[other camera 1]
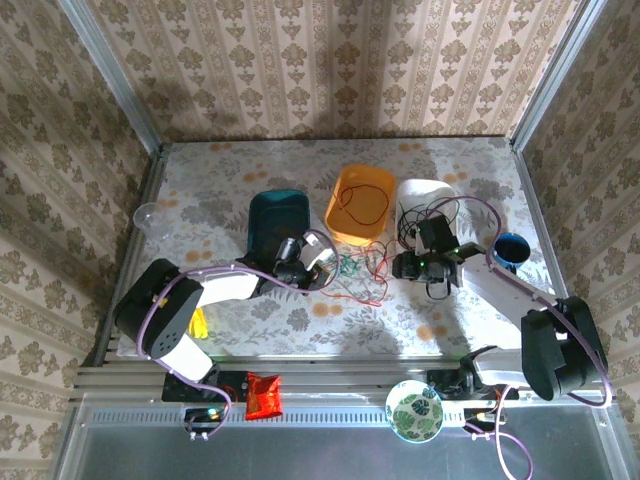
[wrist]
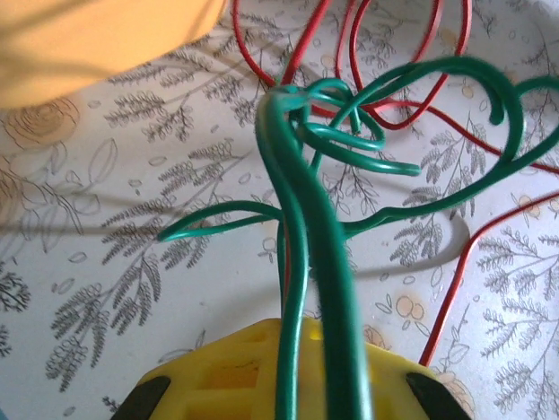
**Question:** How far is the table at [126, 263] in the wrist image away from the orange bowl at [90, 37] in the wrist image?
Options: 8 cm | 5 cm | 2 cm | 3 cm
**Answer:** 8 cm

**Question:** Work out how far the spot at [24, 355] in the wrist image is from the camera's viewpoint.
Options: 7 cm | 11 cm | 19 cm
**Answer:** 11 cm

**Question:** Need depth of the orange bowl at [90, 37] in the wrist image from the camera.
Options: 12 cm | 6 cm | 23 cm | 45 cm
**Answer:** 12 cm

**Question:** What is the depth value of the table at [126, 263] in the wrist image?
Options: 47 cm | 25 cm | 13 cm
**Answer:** 13 cm

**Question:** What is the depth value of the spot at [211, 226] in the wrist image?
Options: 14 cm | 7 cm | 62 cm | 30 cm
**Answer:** 14 cm

